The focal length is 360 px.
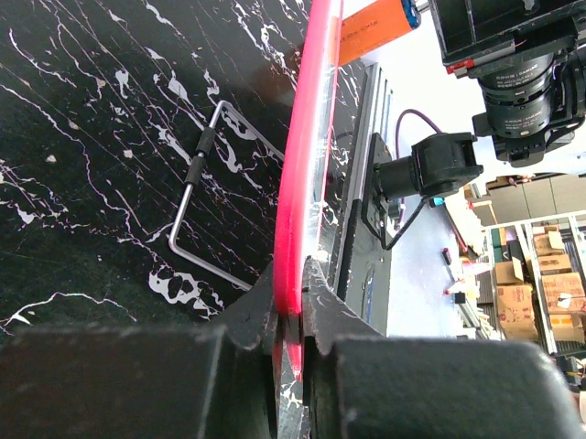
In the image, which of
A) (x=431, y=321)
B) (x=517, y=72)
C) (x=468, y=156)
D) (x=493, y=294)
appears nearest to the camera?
(x=517, y=72)

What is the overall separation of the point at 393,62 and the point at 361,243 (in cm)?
46.3

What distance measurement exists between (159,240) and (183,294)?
0.042 meters

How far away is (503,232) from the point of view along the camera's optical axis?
13.193 feet

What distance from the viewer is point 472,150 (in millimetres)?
494

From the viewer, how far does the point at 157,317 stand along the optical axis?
0.775 feet

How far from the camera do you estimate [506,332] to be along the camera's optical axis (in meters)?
3.336

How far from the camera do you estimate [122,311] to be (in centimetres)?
21.8

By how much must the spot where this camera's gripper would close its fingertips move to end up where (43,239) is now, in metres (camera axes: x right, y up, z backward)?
(-0.134, 0.010, -0.042)

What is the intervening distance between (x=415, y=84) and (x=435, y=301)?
0.479 meters

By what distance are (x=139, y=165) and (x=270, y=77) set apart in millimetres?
217

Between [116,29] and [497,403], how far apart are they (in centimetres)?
30.8

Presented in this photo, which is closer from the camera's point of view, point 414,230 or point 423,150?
point 423,150

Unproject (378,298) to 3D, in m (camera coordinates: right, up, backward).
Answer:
(0.122, -0.110, -0.517)

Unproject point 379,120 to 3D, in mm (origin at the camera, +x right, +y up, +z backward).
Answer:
(161, 194, -674)

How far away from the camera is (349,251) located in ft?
1.554

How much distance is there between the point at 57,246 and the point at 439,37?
301 millimetres

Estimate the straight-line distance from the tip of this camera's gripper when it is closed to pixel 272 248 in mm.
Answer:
200

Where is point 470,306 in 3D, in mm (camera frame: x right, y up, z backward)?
(448, -214, -904)

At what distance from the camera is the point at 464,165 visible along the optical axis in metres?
0.493

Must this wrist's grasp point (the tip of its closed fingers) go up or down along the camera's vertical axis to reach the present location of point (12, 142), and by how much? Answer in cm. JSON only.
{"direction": "up", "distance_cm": 6.2}

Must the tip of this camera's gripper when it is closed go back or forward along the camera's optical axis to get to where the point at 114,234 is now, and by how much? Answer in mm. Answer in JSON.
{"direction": "forward", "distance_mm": 75}

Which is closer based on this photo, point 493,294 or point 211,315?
point 211,315

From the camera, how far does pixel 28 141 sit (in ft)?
0.639

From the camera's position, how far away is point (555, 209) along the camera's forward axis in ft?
12.453

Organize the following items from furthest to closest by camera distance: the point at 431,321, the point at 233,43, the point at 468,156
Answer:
the point at 431,321 → the point at 468,156 → the point at 233,43
